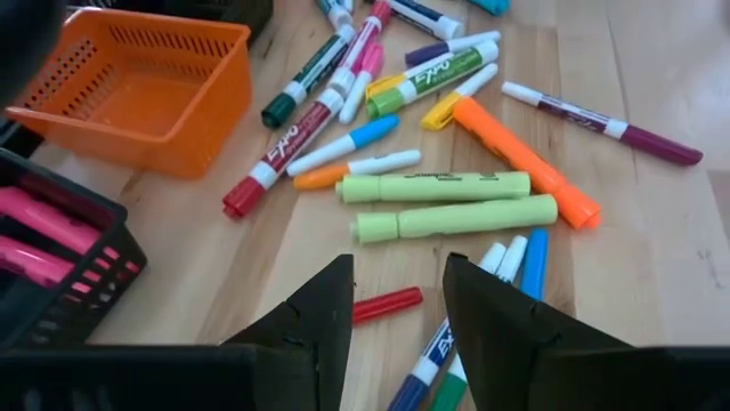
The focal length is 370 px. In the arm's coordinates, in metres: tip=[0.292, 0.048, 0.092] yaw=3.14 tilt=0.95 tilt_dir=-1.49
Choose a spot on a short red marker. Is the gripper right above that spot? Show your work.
Short red marker: pixel (386, 305)
Spot straight below the gripper: (409, 354)
Offset right in the picture ≈ -0.011 m
Offset up in the picture ≈ 0.024 m
Picture right, in the arm's axes = (cos(yaw), sin(yaw)) = (cos(3.14), sin(3.14)) = (-1.000, 0.002)
Picture up, in the arm's axes = (-sin(yaw), cos(yaw)) = (-0.002, -1.000)
Move = offset right × picture right + offset up × picture up = -0.011 × (-1.000, 0.002) + 0.024 × (-0.002, -1.000) = (0.011, -0.024) m
New position = tip + move = (0.292, 0.048) + (0.011, -0.024) = (0.303, 0.024) m
Distance to move = √(0.011² + (-0.024)²) = 0.026 m
Lined up (within 0.02 m)? 0.026 ≥ 0.02, so no
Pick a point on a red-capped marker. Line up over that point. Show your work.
Red-capped marker: pixel (299, 123)
Spot straight below the gripper: (409, 354)
Offset right in the picture ≈ -0.068 m
Offset up in the picture ≈ 0.153 m
Picture right, in the arm's axes = (cos(yaw), sin(yaw)) = (cos(3.14), sin(3.14)) = (-1.000, 0.002)
Picture up, in the arm's axes = (-sin(yaw), cos(yaw)) = (-0.002, -1.000)
Move = offset right × picture right + offset up × picture up = -0.068 × (-1.000, 0.002) + 0.153 × (-0.002, -1.000) = (0.068, -0.153) m
New position = tip + move = (0.292, 0.048) + (0.068, -0.153) = (0.360, -0.105) m
Distance to move = √(0.068² + (-0.153)²) = 0.167 m
Lined up already (within 0.02 m)? 0.167 ≥ 0.02, so no
